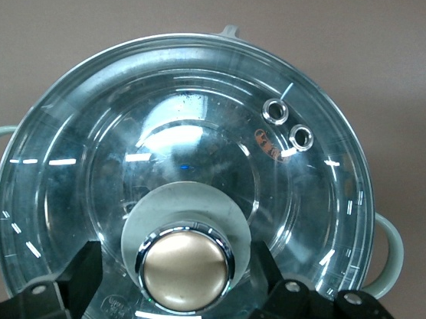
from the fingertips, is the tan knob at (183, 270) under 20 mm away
nope
